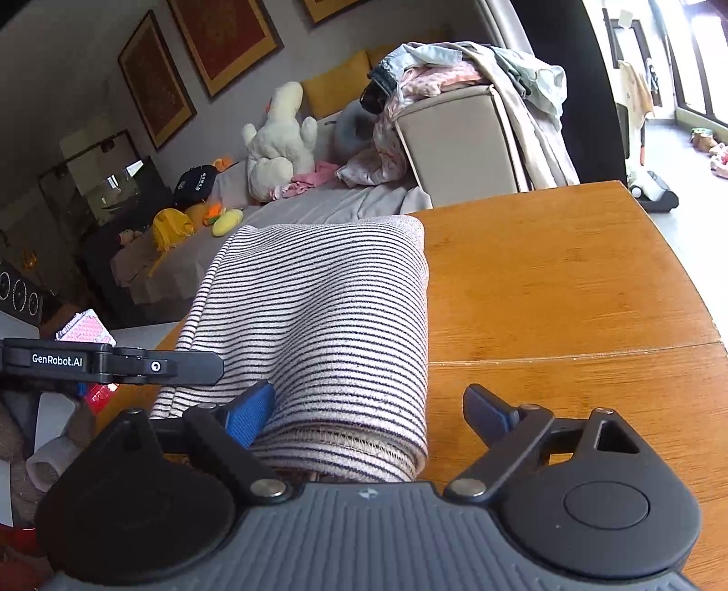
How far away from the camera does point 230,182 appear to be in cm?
184.3

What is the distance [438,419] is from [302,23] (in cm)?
188.9

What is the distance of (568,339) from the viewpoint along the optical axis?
0.553 feet

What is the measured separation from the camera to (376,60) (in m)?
1.224

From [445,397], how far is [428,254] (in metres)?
0.171

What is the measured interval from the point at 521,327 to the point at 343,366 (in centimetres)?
12.5

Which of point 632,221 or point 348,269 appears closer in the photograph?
point 348,269

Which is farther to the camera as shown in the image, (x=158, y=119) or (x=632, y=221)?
(x=158, y=119)

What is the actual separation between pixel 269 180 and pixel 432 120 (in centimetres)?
105.9

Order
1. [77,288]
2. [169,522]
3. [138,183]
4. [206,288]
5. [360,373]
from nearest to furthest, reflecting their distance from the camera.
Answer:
[169,522]
[360,373]
[206,288]
[77,288]
[138,183]

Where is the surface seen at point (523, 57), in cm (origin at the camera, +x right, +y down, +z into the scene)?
(42.1, -67.6, 66.0)

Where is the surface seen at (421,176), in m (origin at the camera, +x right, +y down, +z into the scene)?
(0.124, -0.306, 0.743)

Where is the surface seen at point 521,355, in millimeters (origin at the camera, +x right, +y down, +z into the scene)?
(86, 26, 175)

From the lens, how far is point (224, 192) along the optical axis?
1.879 m

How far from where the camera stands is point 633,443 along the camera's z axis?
62 mm

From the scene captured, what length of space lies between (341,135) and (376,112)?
1.745 ft

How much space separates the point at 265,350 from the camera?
154 mm

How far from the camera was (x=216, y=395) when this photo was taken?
16.7 cm

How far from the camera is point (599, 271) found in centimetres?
19.9

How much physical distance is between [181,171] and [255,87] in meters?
1.078

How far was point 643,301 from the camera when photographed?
160 millimetres

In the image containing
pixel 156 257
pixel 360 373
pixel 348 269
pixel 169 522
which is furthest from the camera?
pixel 156 257

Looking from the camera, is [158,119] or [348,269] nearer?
[348,269]
